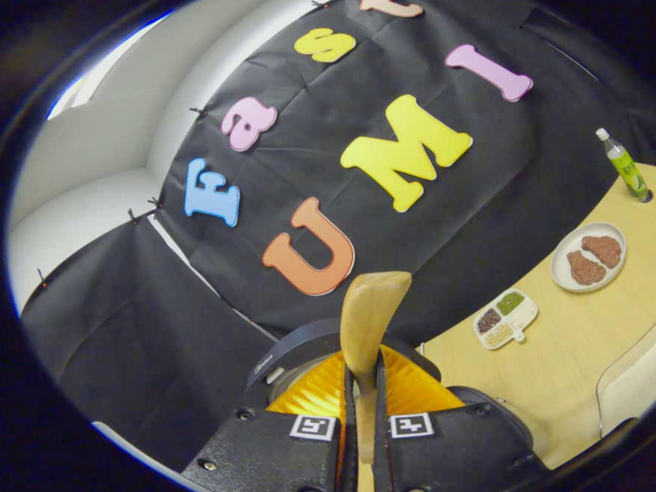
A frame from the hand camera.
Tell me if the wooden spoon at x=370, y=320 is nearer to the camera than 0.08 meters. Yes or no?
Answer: no
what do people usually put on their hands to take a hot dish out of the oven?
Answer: oven mitts
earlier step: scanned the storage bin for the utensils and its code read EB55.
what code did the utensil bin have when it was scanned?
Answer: EB55
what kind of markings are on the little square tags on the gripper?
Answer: they have black and white blocky patterns, like tracking markers.
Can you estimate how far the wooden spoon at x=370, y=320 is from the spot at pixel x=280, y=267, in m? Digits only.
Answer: 0.78
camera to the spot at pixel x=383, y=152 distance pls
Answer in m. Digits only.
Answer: 0.67
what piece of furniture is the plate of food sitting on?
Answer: table
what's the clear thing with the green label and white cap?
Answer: it's a plastic drink bottle.
